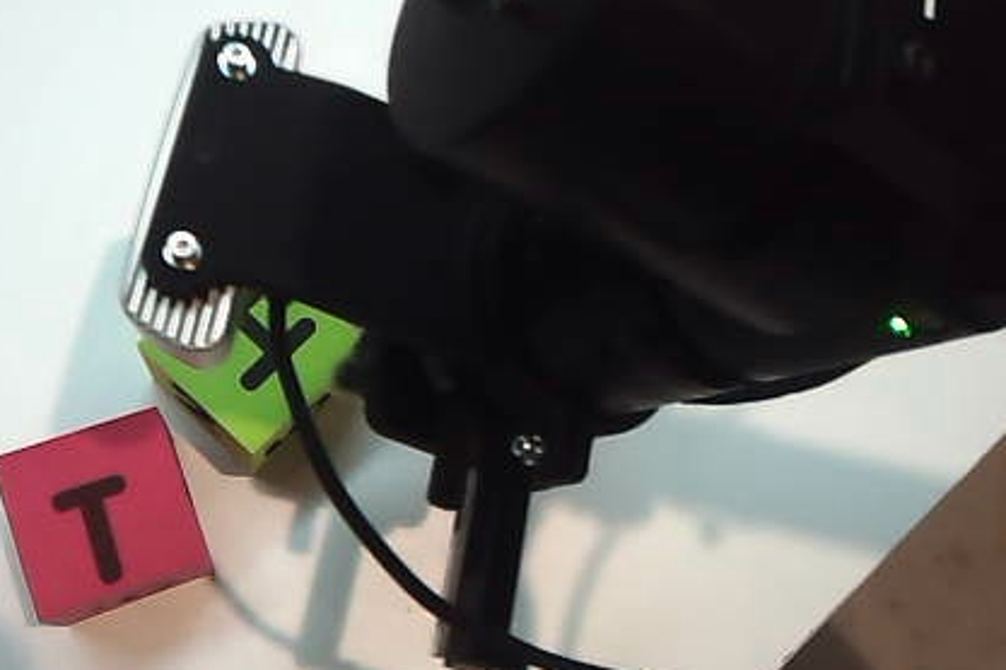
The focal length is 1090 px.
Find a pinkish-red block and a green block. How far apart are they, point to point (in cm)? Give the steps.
Pinkish-red block: pixel (95, 500), depth ≈ 32.8 cm
Green block: pixel (235, 394), depth ≈ 34.3 cm
Offset across the image ≈ 4.9 cm
Depth offset = 34.3 - 32.8 = 1.5 cm
Total distance = √(offset across the image² + depth offset²) = √(4.9² + 1.5²) = 5.1 cm
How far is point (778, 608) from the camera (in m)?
0.406
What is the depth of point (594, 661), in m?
0.390
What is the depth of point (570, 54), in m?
0.134
